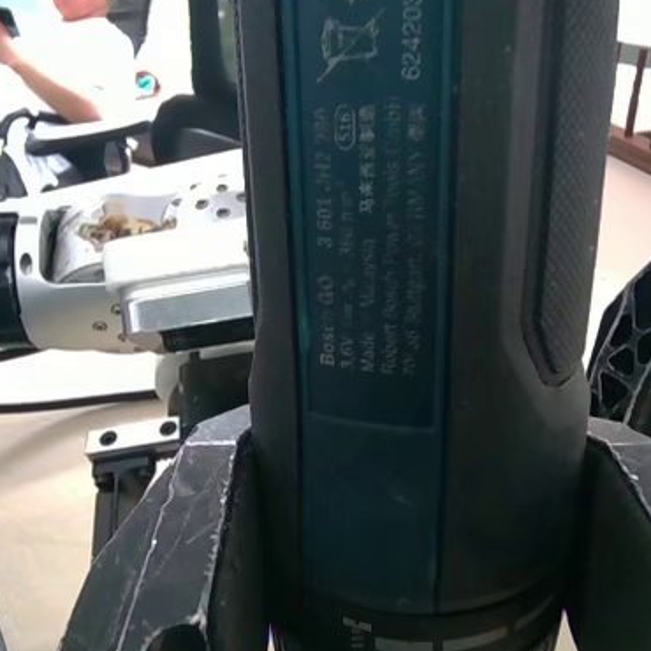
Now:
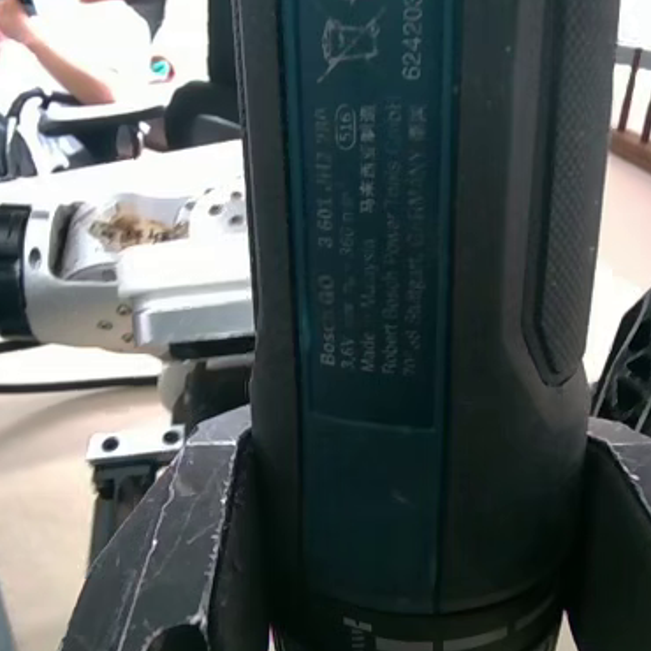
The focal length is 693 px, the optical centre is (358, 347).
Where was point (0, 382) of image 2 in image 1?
out of view
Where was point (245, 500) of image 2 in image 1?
on the gripper
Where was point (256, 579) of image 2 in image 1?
on the gripper
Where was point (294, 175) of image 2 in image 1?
on the gripper
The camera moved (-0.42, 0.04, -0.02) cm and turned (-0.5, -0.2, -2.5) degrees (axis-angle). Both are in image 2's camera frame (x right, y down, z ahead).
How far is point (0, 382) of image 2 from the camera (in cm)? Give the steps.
Match in image 1: out of view, so can't triangulate
Depth by eye ≈ 36.3 cm
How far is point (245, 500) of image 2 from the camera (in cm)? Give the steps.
Match in image 1: it moves with the camera, so can't triangulate
Depth by eye ≈ 7.3 cm
